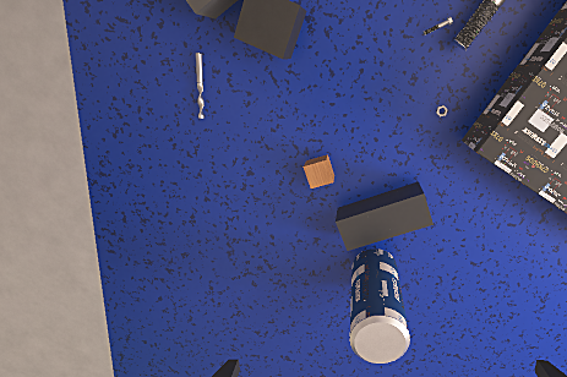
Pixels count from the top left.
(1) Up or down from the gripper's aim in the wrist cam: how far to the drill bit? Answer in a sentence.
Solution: The gripper-frame vertical offset from the gripper line to the drill bit comes out to 76 mm up.
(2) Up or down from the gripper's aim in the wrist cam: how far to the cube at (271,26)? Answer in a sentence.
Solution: The gripper-frame vertical offset from the gripper line to the cube at (271,26) comes out to 122 mm up.
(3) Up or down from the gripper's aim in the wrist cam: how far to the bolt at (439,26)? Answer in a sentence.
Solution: The gripper-frame vertical offset from the gripper line to the bolt at (439,26) comes out to 125 mm up.
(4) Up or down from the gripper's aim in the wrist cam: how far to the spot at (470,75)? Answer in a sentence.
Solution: The gripper-frame vertical offset from the gripper line to the spot at (470,75) comes out to 82 mm up.
